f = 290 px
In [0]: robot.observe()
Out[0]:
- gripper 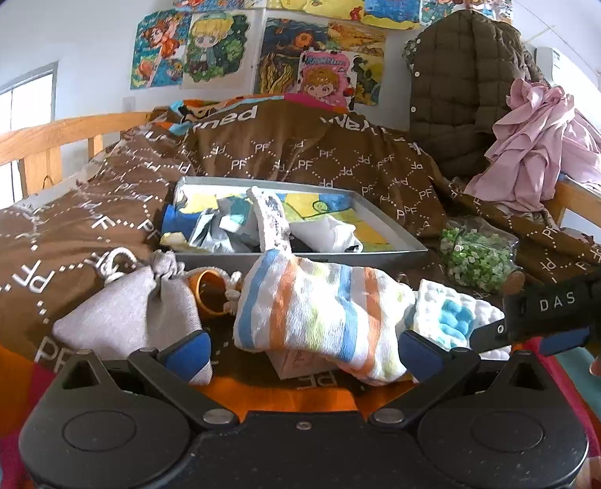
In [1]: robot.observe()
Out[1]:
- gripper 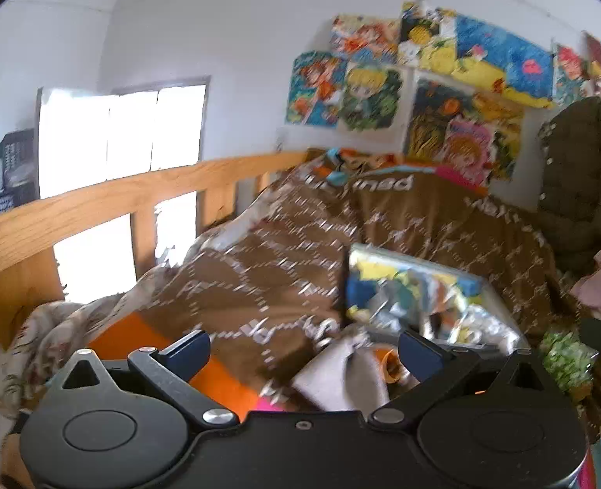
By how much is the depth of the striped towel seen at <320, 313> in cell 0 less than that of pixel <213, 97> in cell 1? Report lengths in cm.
115 cm
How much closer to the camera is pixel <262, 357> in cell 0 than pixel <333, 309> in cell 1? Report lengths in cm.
19 cm
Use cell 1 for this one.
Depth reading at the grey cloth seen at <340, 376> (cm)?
28 cm
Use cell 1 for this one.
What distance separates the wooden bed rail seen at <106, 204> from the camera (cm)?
31 cm
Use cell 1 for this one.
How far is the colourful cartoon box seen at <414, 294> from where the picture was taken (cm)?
41 cm
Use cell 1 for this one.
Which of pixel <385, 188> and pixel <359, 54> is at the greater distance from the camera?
pixel <359, 54>
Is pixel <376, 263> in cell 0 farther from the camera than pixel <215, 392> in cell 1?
yes
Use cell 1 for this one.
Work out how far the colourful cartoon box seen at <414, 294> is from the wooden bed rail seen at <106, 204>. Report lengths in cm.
45 cm
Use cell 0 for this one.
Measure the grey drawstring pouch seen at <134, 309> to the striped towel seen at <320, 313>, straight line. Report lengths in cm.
13 cm
